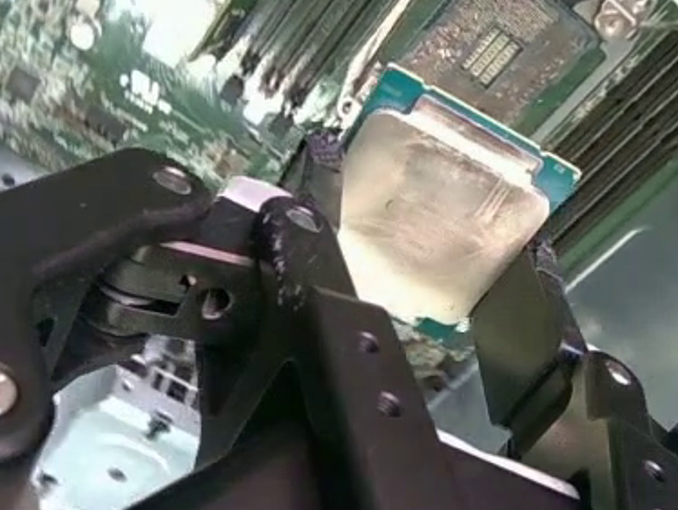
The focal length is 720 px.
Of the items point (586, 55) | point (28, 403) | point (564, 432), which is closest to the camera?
point (28, 403)

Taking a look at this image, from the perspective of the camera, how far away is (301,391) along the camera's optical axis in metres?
0.084

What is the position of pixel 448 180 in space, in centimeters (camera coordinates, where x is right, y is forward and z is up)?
(2.1, 14.0, 1.4)

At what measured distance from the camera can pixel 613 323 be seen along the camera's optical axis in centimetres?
26.7

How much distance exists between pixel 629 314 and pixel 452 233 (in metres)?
0.147

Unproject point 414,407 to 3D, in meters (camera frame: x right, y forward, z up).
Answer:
(0.008, 0.080, -0.017)

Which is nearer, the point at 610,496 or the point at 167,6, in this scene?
the point at 610,496

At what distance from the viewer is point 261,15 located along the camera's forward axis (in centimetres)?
24.8

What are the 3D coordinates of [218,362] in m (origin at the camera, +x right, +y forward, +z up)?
(-0.018, 0.108, -0.016)

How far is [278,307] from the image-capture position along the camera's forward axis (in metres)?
0.099

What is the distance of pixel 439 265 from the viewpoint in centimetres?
15.1

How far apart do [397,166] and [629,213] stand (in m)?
0.182

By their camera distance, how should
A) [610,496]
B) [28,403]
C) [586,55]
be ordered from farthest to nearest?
1. [586,55]
2. [610,496]
3. [28,403]

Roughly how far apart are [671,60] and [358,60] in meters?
0.112

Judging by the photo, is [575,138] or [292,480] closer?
[292,480]

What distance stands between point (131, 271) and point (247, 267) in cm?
1.7

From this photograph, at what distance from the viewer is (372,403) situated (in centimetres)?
7.7

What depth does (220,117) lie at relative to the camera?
276 mm

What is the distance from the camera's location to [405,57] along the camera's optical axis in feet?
0.832

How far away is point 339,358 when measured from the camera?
0.082 m

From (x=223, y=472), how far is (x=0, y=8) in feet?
0.789

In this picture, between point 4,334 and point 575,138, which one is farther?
point 575,138

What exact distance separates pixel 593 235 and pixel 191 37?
175mm
